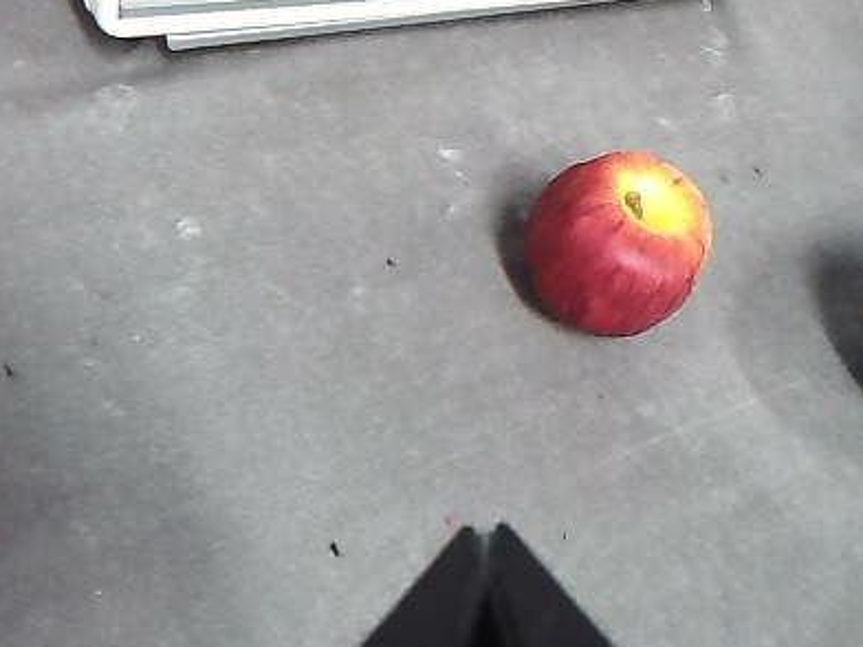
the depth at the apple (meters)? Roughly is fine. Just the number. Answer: 0.39
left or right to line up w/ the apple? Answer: right
